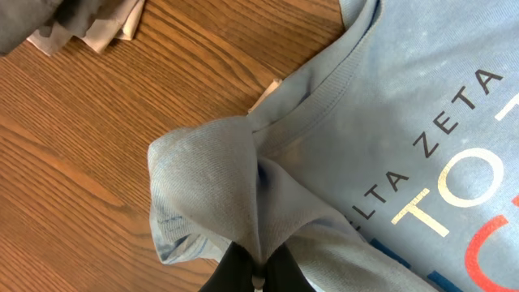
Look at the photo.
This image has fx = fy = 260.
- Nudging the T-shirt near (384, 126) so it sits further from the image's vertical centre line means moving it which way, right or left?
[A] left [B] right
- B
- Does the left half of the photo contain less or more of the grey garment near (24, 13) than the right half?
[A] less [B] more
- B
